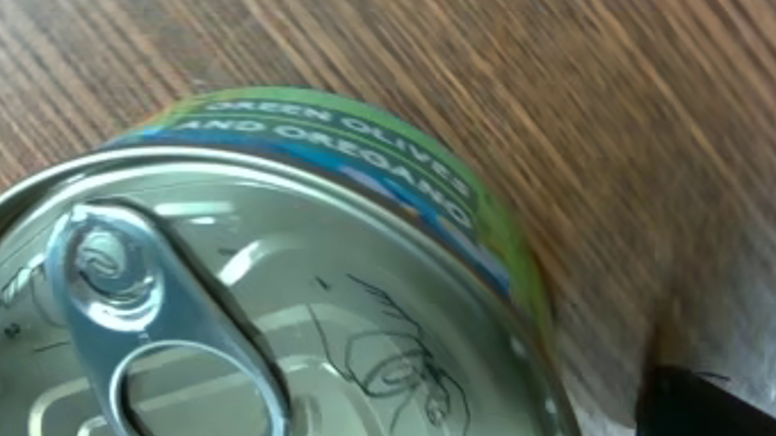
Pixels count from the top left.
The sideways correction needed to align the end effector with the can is 0.2 inches to the left.
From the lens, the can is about 3.0 inches away.
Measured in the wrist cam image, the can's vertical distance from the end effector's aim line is 0.7 inches up.
